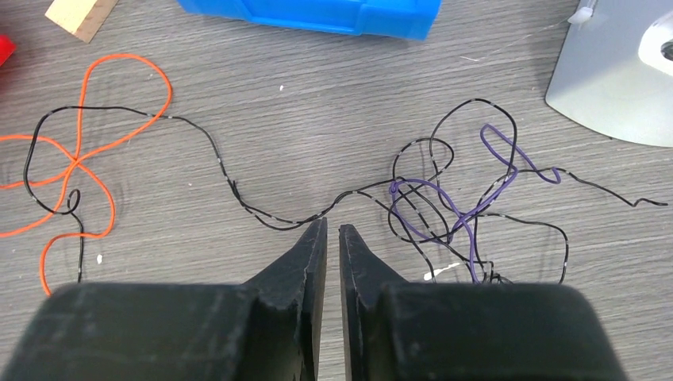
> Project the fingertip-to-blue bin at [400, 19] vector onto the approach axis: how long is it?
Around 113 millimetres.
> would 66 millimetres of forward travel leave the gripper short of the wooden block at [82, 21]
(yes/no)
Yes.
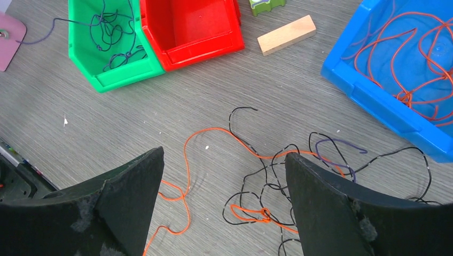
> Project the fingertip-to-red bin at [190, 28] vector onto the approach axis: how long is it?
Around 278 millimetres.
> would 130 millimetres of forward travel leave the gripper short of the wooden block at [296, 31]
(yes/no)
Yes.
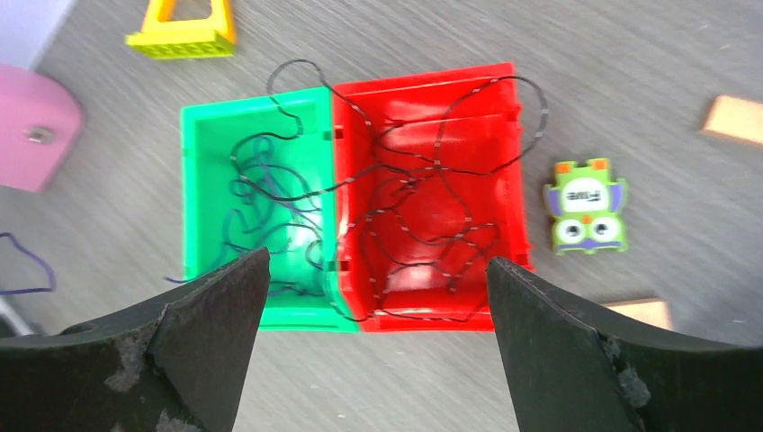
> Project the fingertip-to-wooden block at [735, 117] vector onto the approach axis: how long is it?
Around 143 millimetres.
